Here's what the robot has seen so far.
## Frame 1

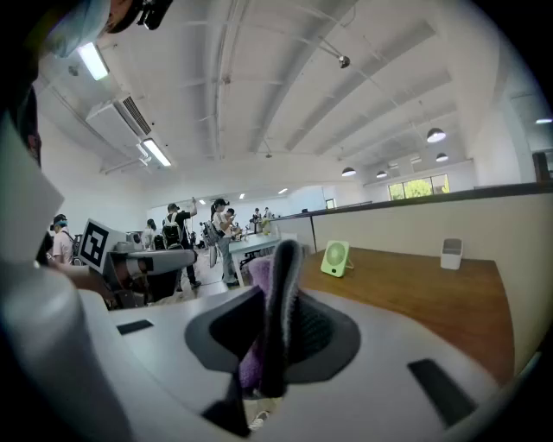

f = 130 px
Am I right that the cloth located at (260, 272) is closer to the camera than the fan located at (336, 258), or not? Yep.
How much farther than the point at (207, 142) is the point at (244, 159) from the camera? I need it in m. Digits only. 1.10
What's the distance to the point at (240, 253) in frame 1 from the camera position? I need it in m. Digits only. 1.58
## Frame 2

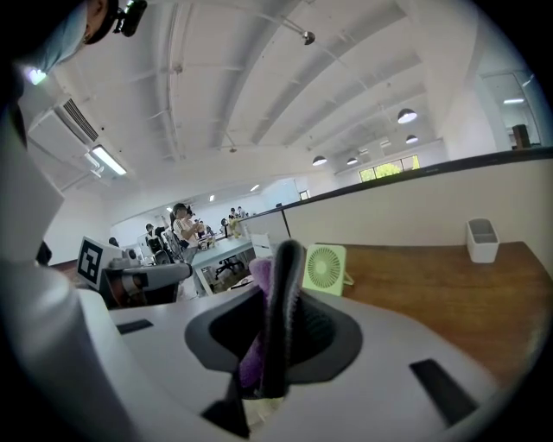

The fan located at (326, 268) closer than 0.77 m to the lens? Yep.
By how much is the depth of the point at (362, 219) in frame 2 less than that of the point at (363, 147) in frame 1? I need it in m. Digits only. 3.60
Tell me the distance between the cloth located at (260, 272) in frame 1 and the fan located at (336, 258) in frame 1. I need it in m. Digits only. 0.56
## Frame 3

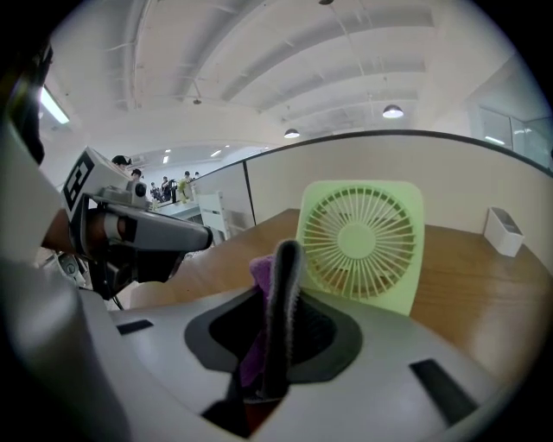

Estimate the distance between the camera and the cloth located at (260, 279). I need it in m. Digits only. 0.10
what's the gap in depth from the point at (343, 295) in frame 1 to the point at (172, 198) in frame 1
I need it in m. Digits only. 3.16
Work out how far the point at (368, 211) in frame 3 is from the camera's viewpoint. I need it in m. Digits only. 0.11
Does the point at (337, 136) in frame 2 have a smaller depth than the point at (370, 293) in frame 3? Nope.
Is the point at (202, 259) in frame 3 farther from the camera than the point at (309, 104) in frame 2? Nope.
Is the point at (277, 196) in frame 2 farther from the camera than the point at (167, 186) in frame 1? Yep.
